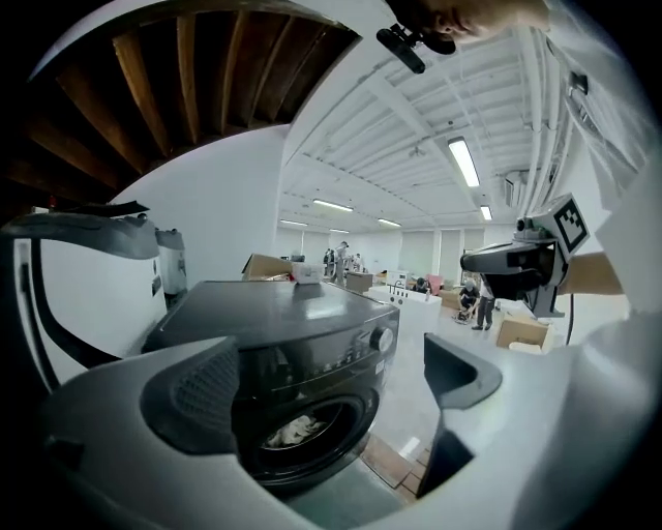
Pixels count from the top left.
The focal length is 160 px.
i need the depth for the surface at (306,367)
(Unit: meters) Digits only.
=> 0.249
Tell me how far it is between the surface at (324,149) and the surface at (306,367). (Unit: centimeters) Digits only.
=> 259.3
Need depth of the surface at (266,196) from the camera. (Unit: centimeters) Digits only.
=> 142.9
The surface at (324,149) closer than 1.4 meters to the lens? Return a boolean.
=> false
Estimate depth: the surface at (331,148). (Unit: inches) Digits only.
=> 78.3
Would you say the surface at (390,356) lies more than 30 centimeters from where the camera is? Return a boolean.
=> true
